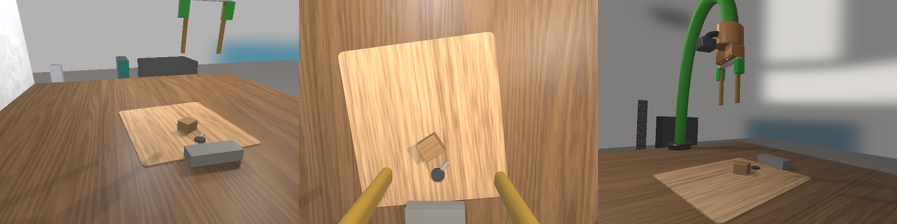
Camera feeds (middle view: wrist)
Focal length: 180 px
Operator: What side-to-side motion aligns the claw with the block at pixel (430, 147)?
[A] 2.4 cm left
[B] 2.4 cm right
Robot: [A] 2.4 cm left
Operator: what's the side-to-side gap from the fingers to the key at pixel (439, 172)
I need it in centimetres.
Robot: 1.1 cm left
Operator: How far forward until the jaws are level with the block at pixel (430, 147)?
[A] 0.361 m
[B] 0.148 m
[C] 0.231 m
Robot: [B] 0.148 m
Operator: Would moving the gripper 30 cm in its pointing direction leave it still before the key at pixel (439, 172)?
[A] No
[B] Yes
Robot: [A] No
